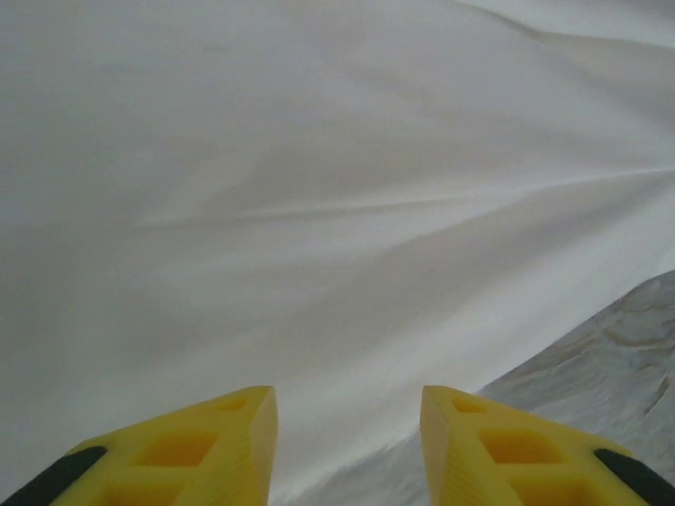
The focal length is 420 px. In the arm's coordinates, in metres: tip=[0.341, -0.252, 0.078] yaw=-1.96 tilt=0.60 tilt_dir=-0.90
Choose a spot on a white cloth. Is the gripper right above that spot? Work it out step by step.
White cloth: at (348, 205)
Where the gripper would land: (296, 361)
Gap right in the image ≈ 0.019 m
Gap up in the image ≈ 0.057 m
Image right, in the arm's axes = (cos(yaw), sin(yaw)) = (cos(-1.96), sin(-1.96)) = (-0.379, -0.925)
Image up, in the arm's axes = (-sin(yaw), cos(yaw)) = (0.925, -0.379)
Move = gap right × image right + gap up × image up = 0.019 × (-0.379, -0.925) + 0.057 × (0.925, -0.379) = (0.046, -0.039) m
New position = tip + move = (0.341, -0.252) + (0.046, -0.039) = (0.387, -0.291) m
Length of the move = √(0.046² + (-0.039)²) = 0.060 m
Lined up (within 0.02 m)? 0.060 ≥ 0.02, so no
